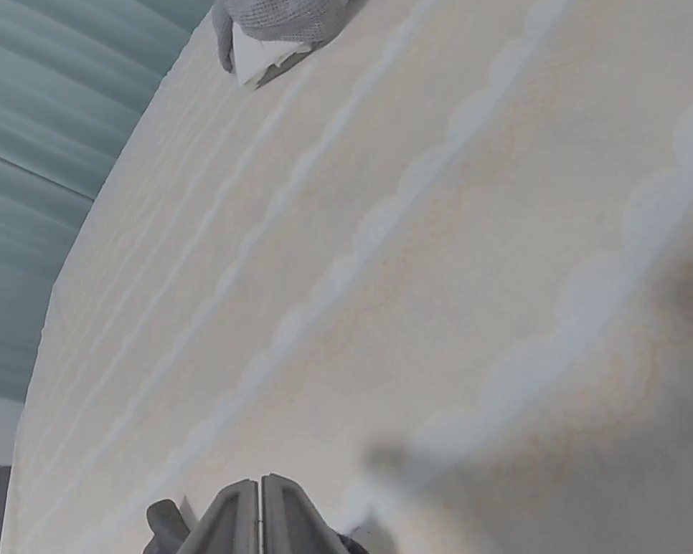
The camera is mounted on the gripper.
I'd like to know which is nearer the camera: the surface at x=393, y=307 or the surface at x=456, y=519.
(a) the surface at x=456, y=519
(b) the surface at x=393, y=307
(a)
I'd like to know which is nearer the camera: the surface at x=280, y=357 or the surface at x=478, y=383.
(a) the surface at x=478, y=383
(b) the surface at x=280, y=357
(a)
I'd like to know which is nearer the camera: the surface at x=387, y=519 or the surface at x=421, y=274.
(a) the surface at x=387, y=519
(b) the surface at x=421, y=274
(a)
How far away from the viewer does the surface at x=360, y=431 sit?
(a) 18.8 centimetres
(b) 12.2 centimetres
(b)
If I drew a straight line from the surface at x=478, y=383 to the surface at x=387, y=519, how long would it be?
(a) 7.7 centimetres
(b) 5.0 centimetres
(b)
